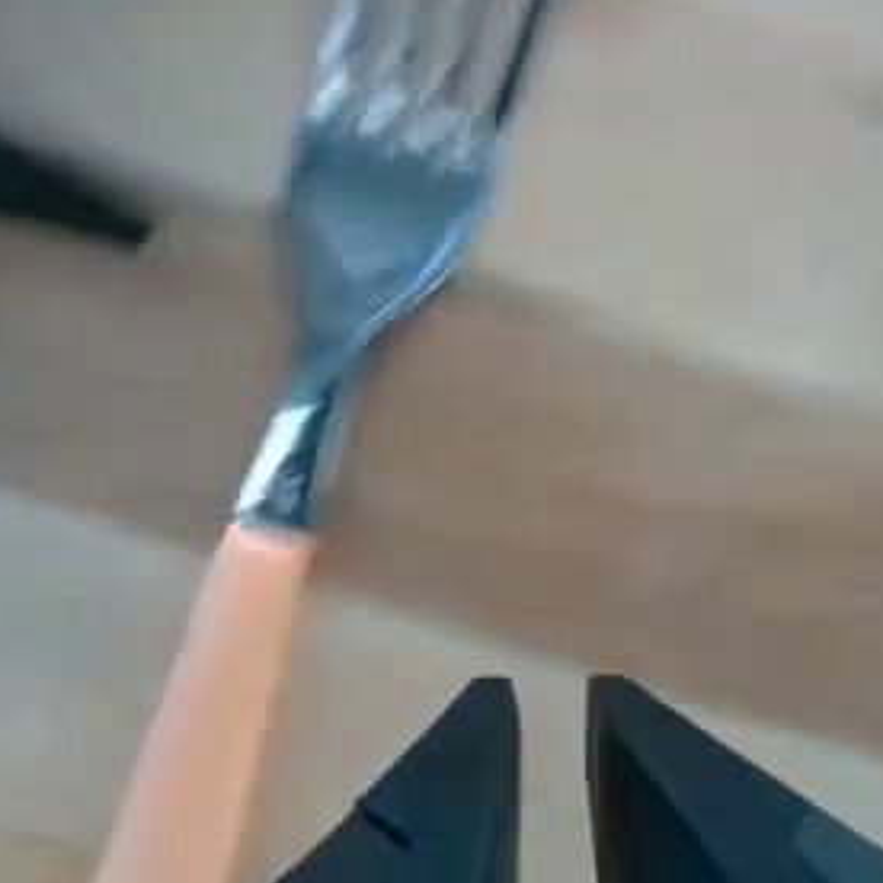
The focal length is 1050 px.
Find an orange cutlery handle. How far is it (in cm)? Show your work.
Position in the image: (177, 839)
Opposite edges: (154, 720), (268, 754)
Size in pixels = √((268 - 154)² + (754 - 720)²) = 119 px
Actual size ≈ 1.6 cm
Depth = focal length × actual size / size in pixels = 1050 × 1.6 / 119 = 14.1 cm
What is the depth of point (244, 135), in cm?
12.7
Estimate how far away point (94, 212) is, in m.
0.128
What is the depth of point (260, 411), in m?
0.132
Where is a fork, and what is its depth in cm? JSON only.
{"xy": [433, 20], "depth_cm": 12.5}
